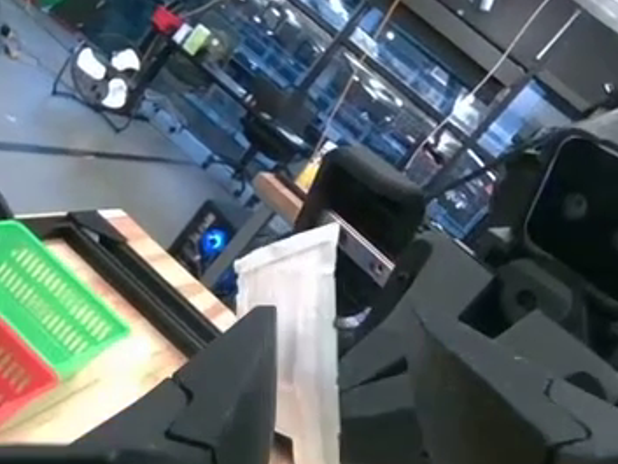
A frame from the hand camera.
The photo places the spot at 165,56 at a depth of 14.0 ft.
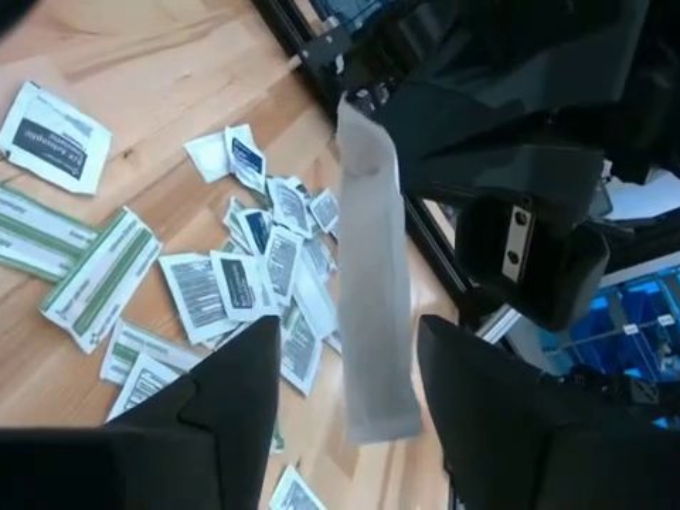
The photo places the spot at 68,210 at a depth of 0.8 ft.
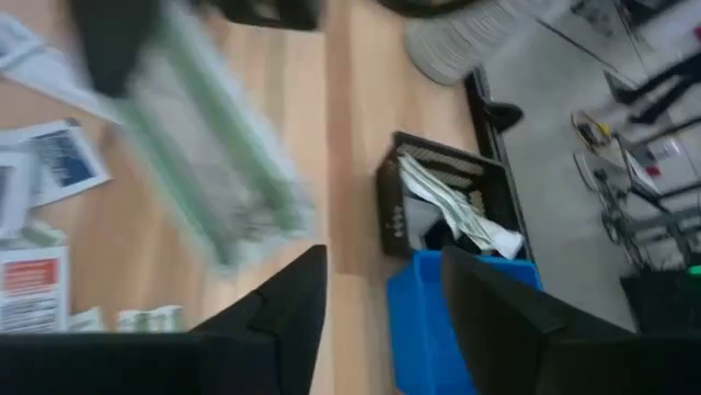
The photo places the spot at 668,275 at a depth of 7.2 ft.
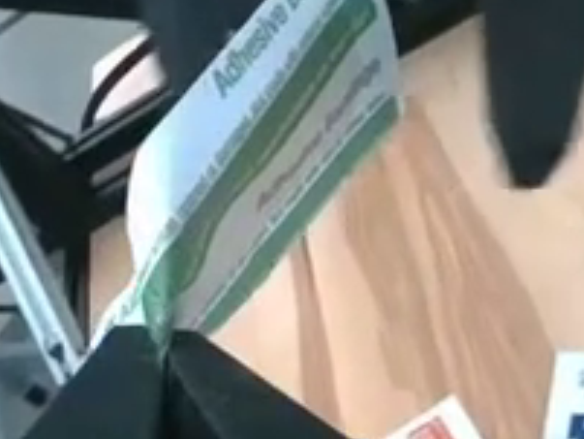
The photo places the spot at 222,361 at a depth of 0.3 ft.
